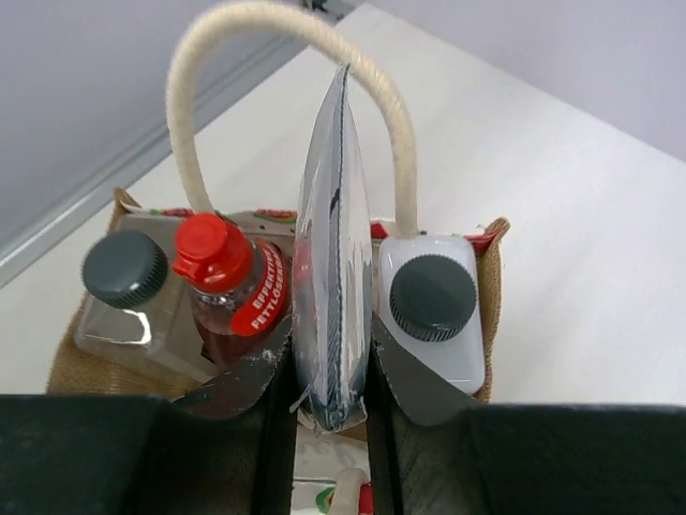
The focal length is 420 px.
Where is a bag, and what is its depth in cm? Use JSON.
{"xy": [79, 372], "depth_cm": 20.2}
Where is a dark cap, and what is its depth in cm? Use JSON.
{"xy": [124, 268], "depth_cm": 18.5}
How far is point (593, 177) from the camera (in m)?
0.40
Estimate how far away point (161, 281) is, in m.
0.19
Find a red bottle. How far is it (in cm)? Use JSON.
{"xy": [237, 274], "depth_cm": 17.2}
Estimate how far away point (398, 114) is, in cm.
16.2
